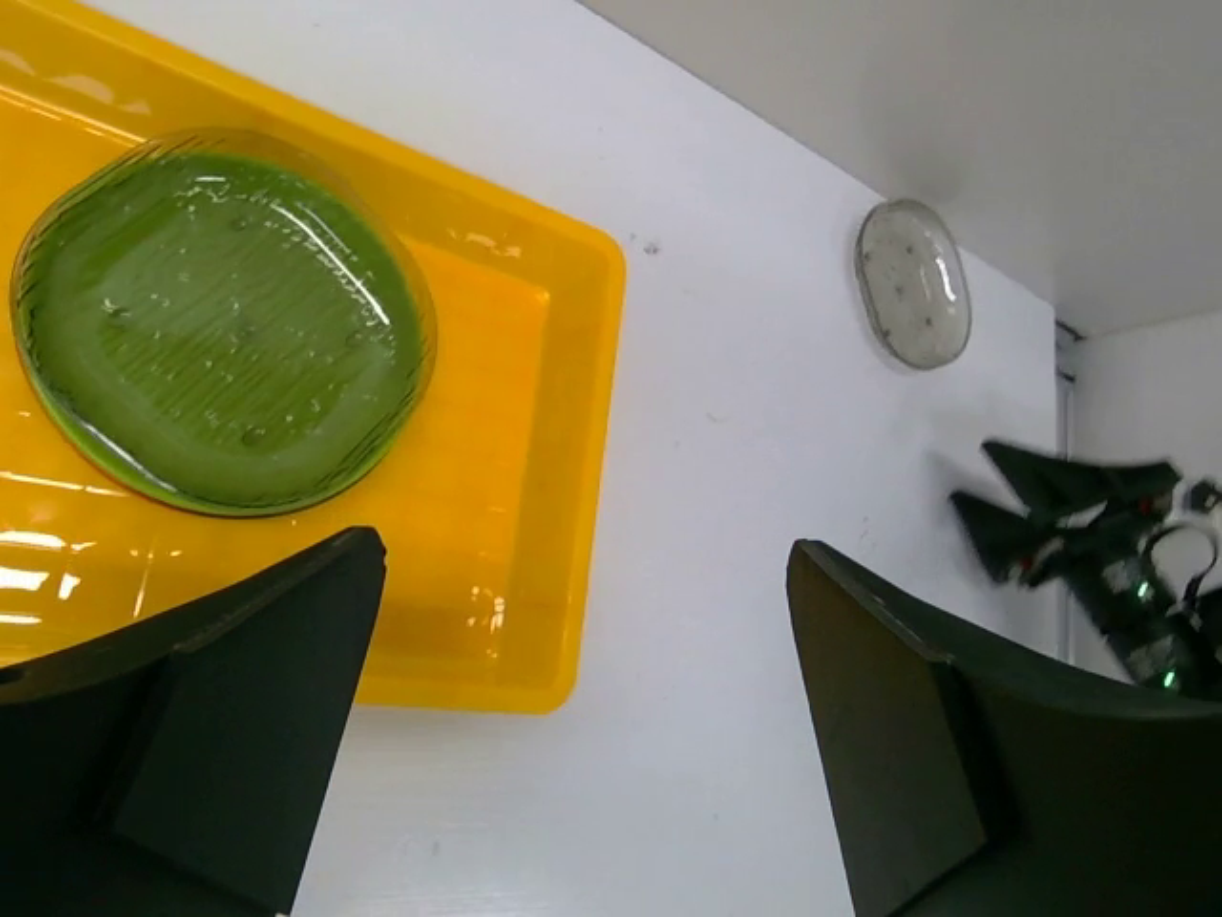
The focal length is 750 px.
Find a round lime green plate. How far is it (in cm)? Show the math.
Position in the image: (222, 325)
Endpoints: (91, 457), (350, 198)
Apparent size = sqrt((350 - 91)^2 + (457 - 198)^2) = 366 px
True size: about 15.0 cm
Depth = focal length * true size / apparent size = 750 * 15.0 / 366 = 30.7 cm
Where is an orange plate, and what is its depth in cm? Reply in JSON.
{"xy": [482, 501], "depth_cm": 40.5}
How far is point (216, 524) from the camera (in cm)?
33.3
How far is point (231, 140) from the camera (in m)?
0.308
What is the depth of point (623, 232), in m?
0.482
